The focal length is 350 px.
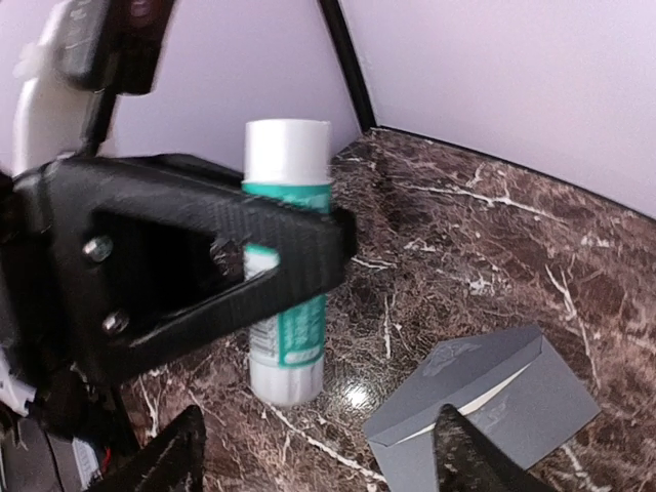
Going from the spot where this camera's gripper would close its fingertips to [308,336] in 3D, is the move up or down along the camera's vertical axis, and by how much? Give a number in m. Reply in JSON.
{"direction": "up", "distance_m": 0.027}

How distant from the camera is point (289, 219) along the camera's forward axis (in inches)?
3.09

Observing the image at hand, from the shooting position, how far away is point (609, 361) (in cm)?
27.2

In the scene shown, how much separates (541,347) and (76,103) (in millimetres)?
423

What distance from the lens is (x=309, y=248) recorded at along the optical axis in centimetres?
8.0

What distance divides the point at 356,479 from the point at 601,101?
0.558 metres

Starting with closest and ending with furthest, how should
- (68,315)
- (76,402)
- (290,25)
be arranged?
(68,315) < (76,402) < (290,25)

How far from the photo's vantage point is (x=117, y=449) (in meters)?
0.373

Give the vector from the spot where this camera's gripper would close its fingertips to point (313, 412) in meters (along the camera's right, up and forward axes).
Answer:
(-0.006, -0.131, 0.265)

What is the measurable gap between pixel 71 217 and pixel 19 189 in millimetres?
23

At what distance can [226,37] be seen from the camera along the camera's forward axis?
50.5cm

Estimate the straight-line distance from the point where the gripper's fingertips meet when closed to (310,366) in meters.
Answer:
0.018

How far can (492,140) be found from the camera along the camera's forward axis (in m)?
0.548

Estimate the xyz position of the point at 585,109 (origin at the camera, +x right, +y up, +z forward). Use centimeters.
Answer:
(38.1, 19.6, 37.4)

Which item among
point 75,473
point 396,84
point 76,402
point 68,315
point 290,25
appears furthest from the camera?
point 396,84

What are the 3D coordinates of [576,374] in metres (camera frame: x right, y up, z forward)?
(0.269, -0.133, 0.281)

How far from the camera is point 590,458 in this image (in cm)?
22.0

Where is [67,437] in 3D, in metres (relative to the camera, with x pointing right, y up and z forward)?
(-0.317, -0.240, 0.319)

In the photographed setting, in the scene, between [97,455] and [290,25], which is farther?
[290,25]

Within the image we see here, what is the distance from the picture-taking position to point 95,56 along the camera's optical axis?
0.083 metres

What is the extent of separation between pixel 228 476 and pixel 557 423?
35.2 cm

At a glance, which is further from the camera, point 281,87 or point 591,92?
point 281,87

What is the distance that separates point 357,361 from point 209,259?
1.023 ft

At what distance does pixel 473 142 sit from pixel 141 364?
25.25 inches

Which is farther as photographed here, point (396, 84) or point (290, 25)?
point (396, 84)

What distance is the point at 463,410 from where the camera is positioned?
30.5 centimetres

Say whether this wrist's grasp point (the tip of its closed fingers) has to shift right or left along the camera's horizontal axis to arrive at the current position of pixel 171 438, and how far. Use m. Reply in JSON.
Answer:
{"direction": "left", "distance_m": 0.037}
